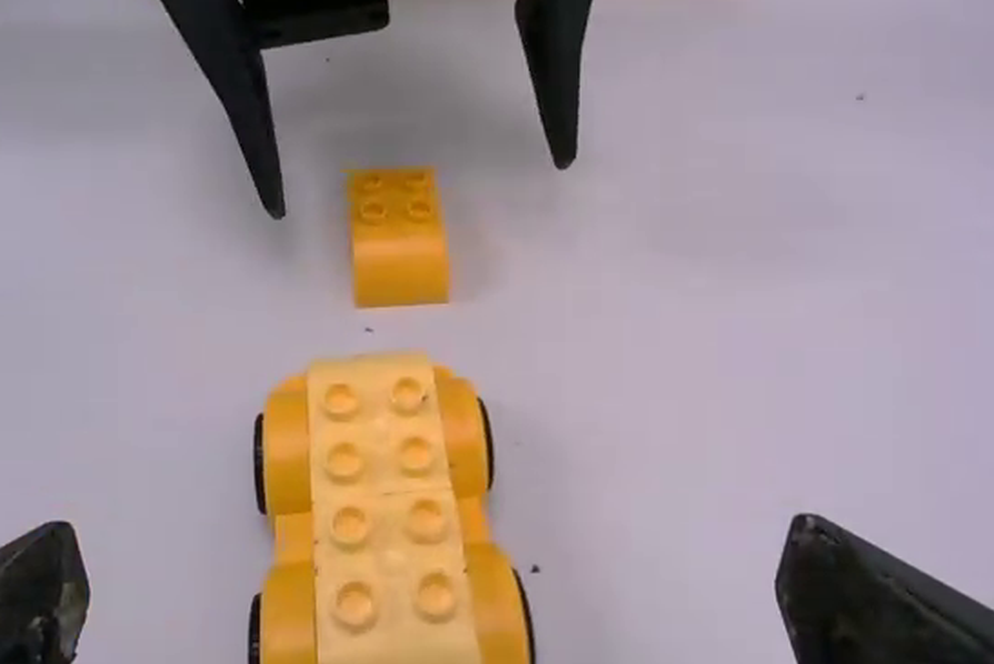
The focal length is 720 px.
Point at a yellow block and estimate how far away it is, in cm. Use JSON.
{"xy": [400, 661], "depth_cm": 13.7}
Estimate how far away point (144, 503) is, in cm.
19.3
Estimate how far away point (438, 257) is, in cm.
23.7
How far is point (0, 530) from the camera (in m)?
0.186
